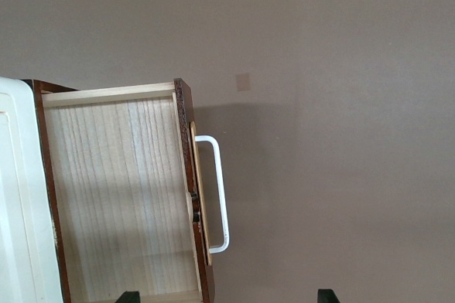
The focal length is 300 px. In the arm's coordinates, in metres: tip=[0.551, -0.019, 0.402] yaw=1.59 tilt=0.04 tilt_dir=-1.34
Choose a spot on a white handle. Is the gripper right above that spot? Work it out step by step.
White handle: pixel (227, 230)
Spot straight below the gripper: (249, 175)
Offset right in the picture ≈ -0.029 m
Offset up in the picture ≈ -0.063 m
Picture right, in the arm's axes = (cos(yaw), sin(yaw)) = (cos(1.59), sin(1.59)) = (-0.019, 1.000)
Picture up, in the arm's axes = (-sin(yaw), cos(yaw)) = (-1.000, -0.019)
Move = offset right × picture right + offset up × picture up = -0.029 × (-0.019, 1.000) + (-0.063) × (-1.000, -0.019) = (0.064, -0.028) m
Goal = tip + move = (0.551, -0.019) + (0.064, -0.028) = (0.615, -0.047) m
Length of the move = √(0.064² + (-0.028)²) = 0.070 m
Lined up (within 0.02 m)? 0.070 ≥ 0.02, so no
